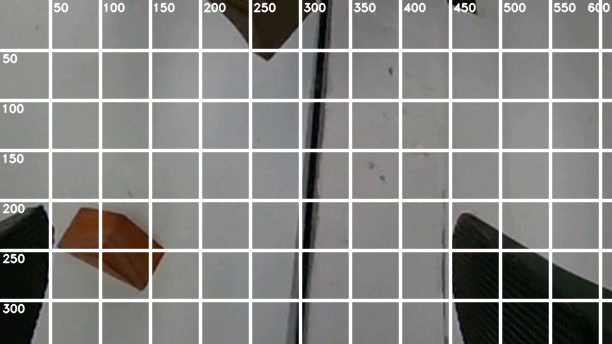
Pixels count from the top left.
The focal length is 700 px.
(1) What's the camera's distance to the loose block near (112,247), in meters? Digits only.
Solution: 0.401
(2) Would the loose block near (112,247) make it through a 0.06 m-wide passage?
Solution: yes
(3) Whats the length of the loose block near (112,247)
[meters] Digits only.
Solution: 0.058
